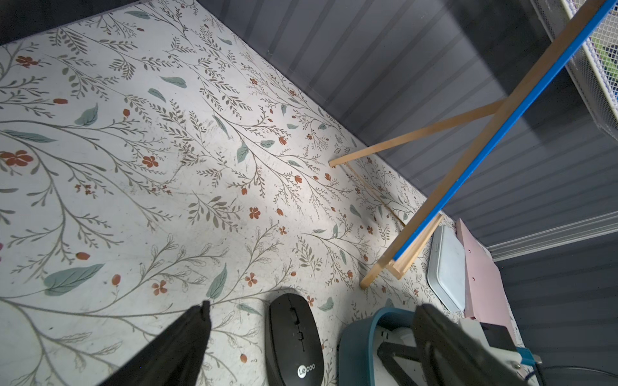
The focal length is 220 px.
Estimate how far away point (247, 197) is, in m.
0.293
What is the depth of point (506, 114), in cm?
18.3
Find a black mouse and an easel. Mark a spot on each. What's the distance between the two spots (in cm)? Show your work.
Black mouse: pixel (294, 359), depth ≈ 21.0 cm
Easel: pixel (507, 109), depth ≈ 18.8 cm
Gap across the image ≈ 28.9 cm
Depth gap = 21.0 - 18.8 = 2.2 cm
Straight-line distance = √(gap across the image² + depth gap²) = √(28.9² + 2.2²) = 29.0 cm
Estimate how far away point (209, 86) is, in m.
0.341
